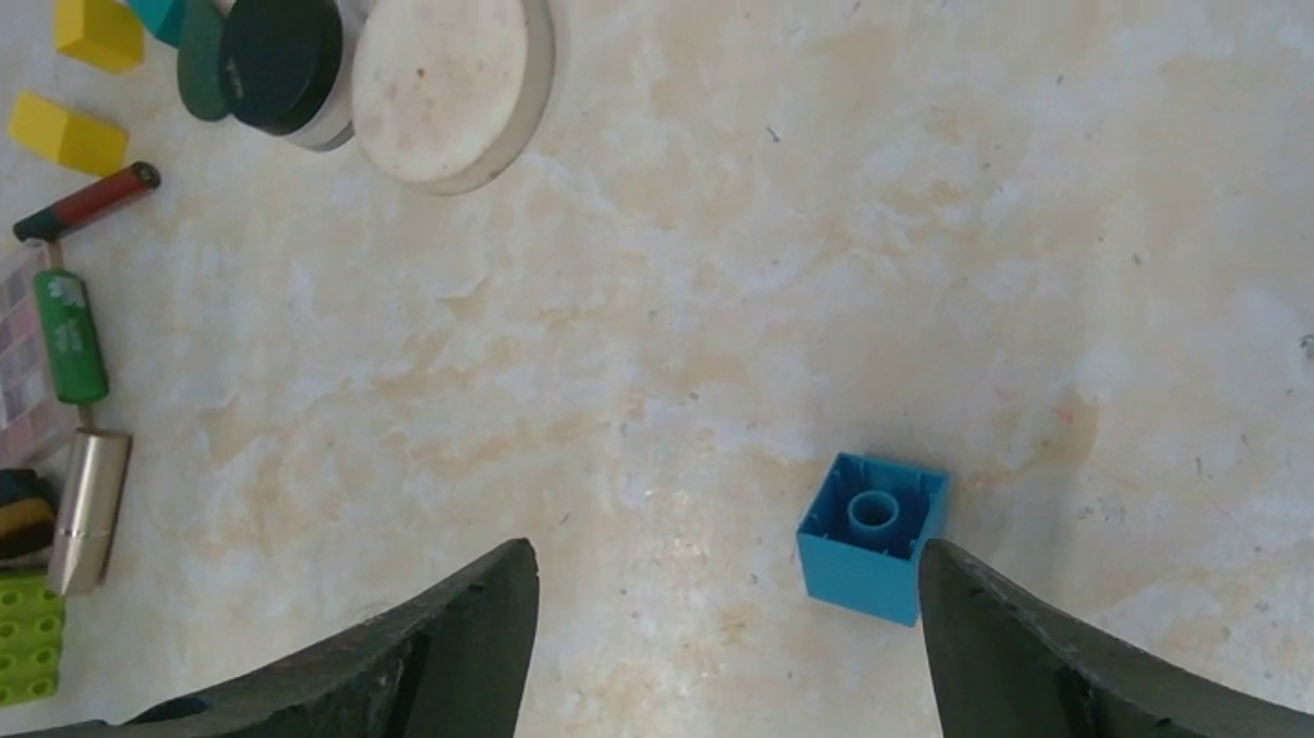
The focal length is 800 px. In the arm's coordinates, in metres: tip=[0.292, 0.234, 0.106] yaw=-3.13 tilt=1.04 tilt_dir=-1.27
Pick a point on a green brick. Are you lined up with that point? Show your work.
Green brick: pixel (13, 604)
Going straight down, the gripper lands at: (836, 551)
Offset right in the picture ~ -0.422 m
Offset up in the picture ~ -0.032 m
Picture right, in the arm's axes = (cos(yaw), sin(yaw)) = (cos(-3.13), sin(-3.13)) = (-1.000, -0.012)
Picture up, in the arm's axes = (-sin(yaw), cos(yaw)) = (0.012, -1.000)
Move = offset right * picture right + offset up * picture up = -0.422 * (-1.000, -0.012) + (-0.032) * (0.012, -1.000) = (0.422, 0.037) m
Goal = tip + move = (0.292, 0.234) + (0.422, 0.037) = (0.714, 0.271) m
Distance to move = sqrt(0.422**2 + 0.037**2) = 0.424 m
Lined up (within 0.02 m)? 0.424 >= 0.02, so no
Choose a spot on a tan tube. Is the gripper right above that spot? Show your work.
Tan tube: pixel (100, 447)
Going straight down, the gripper lands at: (836, 551)
Offset right in the picture ~ -0.367 m
Offset up in the picture ~ 0.043 m
Picture right, in the arm's axes = (cos(yaw), sin(yaw)) = (cos(-3.13), sin(-3.13)) = (-1.000, -0.012)
Picture up, in the arm's axes = (-sin(yaw), cos(yaw)) = (0.012, -1.000)
Move = offset right * picture right + offset up * picture up = -0.367 * (-1.000, -0.012) + 0.043 * (0.012, -1.000) = (0.368, -0.039) m
Goal = tip + move = (0.292, 0.234) + (0.368, -0.039) = (0.660, 0.195) m
Distance to move = sqrt(0.368**2 + (-0.039)**2) = 0.370 m
Lined up (within 0.02 m)? 0.370 >= 0.02, so no
